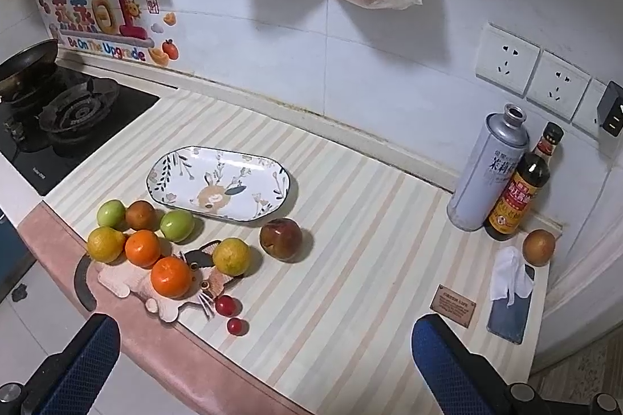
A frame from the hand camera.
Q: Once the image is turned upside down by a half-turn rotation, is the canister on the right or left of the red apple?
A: left
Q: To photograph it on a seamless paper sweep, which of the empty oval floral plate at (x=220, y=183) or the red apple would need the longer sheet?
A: the empty oval floral plate
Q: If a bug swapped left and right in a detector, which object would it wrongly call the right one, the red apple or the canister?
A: the red apple
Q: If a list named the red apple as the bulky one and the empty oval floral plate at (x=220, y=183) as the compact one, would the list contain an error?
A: yes
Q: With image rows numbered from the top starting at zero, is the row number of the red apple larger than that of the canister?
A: yes
